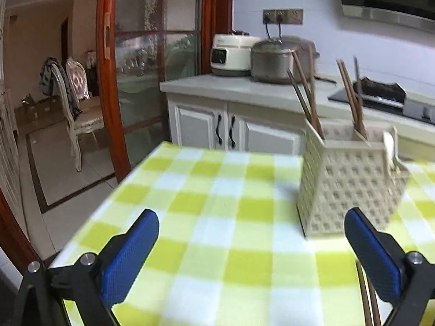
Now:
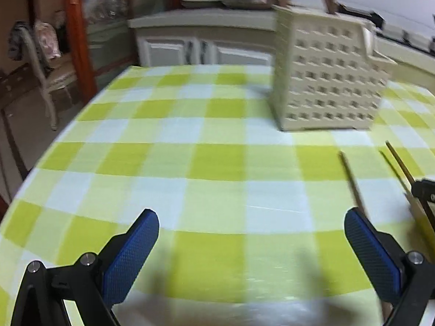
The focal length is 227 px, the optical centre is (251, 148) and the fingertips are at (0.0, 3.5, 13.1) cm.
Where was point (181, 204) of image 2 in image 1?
[216, 305]
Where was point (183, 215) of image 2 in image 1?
[218, 314]
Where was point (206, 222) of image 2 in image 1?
[237, 322]
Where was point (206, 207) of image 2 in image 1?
[237, 309]
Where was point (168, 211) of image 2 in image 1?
[204, 309]
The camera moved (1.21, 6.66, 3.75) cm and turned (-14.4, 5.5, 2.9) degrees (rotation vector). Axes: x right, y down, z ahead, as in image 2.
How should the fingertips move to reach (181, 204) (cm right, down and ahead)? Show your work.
Same point in image 1: (216, 305)
Lens distortion: too large to triangulate
Depth ≈ 19.4 cm
Right of the camera ≈ -6.3 cm
Down from the camera ≈ 5.1 cm
Offset = (right, down, depth) - fingertips = (-6.3, 5.1, 19.4) - (0.0, 3.5, 13.1) = (-6.3, 1.6, 6.3) cm
If I closed now, would that point be between the fingertips? no
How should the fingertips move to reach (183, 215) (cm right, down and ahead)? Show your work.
Same point in image 1: (218, 314)
Lens distortion: too large to triangulate
Depth ≈ 18.4 cm
Right of the camera ≈ -5.9 cm
Down from the camera ≈ 5.8 cm
Offset = (right, down, depth) - fingertips = (-5.9, 5.8, 18.4) - (0.0, 3.5, 13.1) = (-5.9, 2.3, 5.3) cm
If I closed now, would that point be between the fingertips? no
